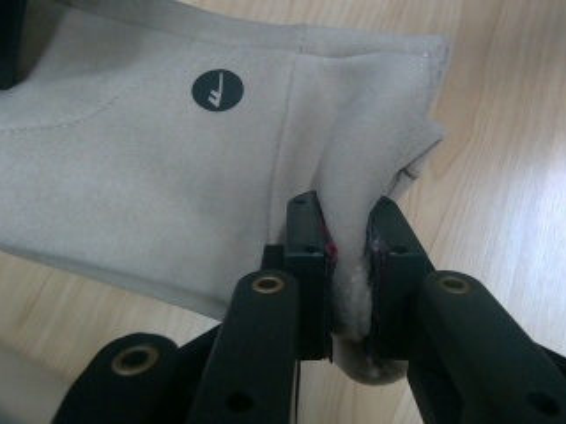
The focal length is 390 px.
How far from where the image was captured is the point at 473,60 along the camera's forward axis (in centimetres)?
22.2

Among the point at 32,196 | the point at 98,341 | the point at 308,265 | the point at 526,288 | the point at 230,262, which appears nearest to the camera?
the point at 308,265

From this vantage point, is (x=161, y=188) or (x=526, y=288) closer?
(x=161, y=188)

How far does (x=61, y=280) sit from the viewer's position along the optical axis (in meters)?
0.258

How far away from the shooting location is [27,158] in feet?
0.451

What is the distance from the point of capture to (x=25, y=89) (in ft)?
0.528

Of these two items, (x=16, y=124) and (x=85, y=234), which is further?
(x=16, y=124)

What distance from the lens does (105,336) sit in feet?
0.773

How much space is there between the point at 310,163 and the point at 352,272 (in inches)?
1.55

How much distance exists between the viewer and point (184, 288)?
0.107 meters

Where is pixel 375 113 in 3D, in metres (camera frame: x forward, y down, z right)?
(0.112, -0.029, 0.027)

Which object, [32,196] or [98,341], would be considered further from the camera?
[98,341]

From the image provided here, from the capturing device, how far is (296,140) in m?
0.121

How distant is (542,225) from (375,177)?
13.4cm

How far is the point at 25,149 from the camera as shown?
14.0cm

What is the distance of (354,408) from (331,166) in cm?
13.5

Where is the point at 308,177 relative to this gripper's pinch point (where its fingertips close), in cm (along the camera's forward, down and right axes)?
(0.1, -1.8, -0.8)

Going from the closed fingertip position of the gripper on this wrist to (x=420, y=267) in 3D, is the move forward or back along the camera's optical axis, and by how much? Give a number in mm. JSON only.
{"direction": "back", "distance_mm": 39}

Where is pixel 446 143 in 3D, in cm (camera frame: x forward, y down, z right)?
(21.2, -3.8, 9.2)

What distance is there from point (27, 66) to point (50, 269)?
5.75 inches

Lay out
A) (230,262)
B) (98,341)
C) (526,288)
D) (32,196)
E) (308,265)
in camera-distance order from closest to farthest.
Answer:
(308,265) < (230,262) < (32,196) < (526,288) < (98,341)

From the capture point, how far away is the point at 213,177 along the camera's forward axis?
12.3cm

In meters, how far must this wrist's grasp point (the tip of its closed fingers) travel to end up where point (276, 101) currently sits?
0.052

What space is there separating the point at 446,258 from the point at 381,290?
0.438 ft

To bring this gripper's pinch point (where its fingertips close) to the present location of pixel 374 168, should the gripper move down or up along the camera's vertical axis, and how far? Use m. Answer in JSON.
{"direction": "up", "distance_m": 0.019}

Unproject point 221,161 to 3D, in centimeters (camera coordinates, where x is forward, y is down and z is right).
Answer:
(12.5, -1.6, -1.9)

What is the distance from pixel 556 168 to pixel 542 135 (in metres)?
0.020
